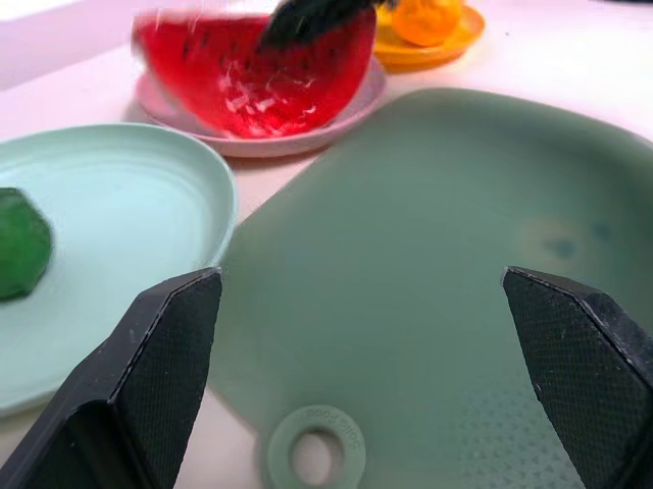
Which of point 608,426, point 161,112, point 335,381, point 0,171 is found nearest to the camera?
point 608,426

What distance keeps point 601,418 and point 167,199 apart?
0.221 metres

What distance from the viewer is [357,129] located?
0.285 meters

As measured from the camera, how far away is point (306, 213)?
0.747ft

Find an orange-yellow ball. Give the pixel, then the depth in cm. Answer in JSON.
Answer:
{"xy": [429, 18], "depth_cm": 37.1}

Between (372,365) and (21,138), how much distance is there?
249 mm

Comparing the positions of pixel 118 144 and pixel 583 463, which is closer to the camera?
pixel 583 463

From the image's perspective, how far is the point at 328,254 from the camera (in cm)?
20.6

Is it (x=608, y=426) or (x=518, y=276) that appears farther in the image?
(x=518, y=276)

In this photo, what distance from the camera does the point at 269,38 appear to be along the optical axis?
271mm

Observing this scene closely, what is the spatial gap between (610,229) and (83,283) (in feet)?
0.890

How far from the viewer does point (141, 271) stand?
19.5 cm

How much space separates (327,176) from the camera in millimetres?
251

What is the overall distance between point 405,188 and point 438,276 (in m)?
0.068

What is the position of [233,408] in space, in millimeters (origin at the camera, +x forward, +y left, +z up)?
(152, 35, -61)

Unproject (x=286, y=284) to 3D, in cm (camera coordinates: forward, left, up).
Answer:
(19.2, 1.9, -1.8)

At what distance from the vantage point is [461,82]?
0.348 meters

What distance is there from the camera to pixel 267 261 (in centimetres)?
20.2
